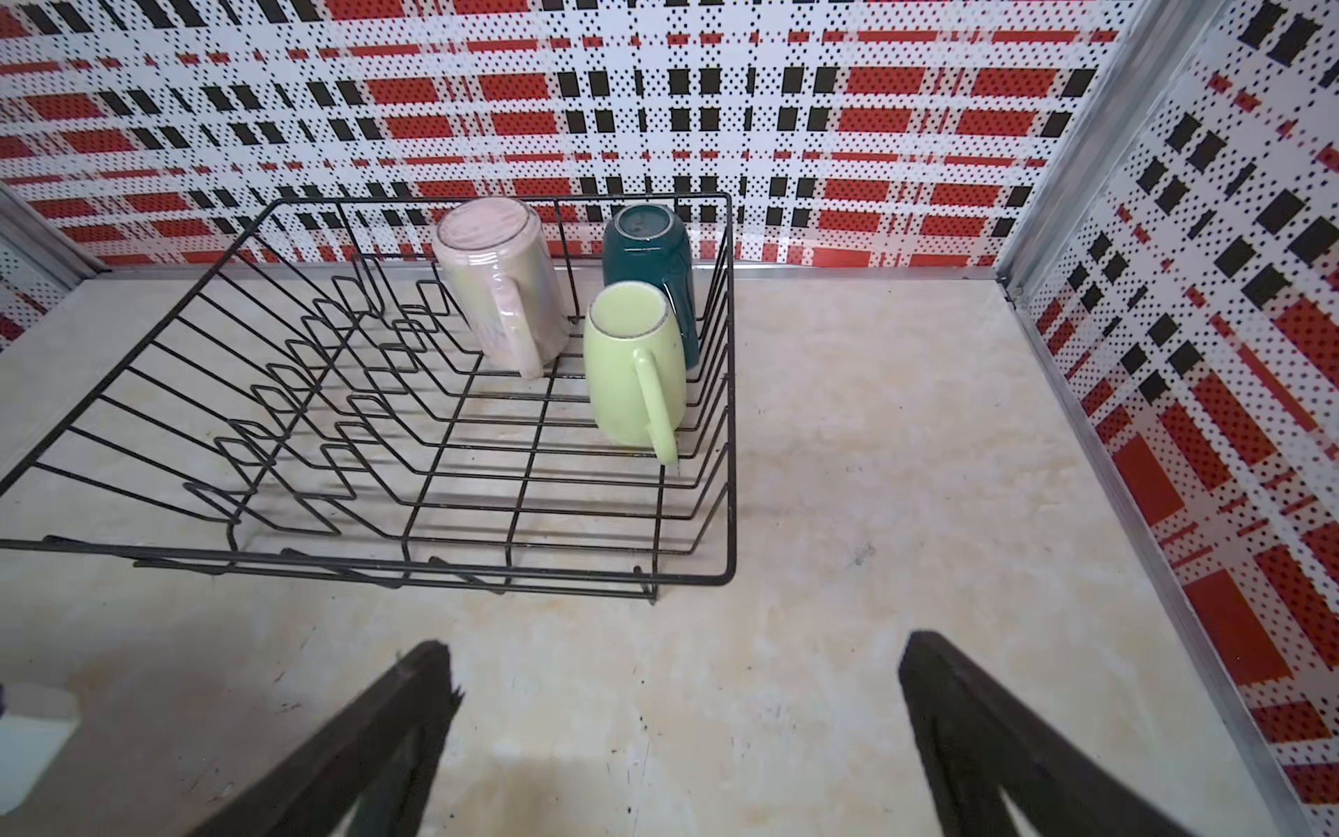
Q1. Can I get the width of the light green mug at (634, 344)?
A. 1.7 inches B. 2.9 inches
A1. B

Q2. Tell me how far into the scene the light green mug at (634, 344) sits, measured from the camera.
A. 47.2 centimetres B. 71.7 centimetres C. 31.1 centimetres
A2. C

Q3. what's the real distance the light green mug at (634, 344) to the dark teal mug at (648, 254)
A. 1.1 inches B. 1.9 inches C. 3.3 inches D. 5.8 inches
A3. C

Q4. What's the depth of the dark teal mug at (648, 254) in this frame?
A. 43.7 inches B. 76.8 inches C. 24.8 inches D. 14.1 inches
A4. D

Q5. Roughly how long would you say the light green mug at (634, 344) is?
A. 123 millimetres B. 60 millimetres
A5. A

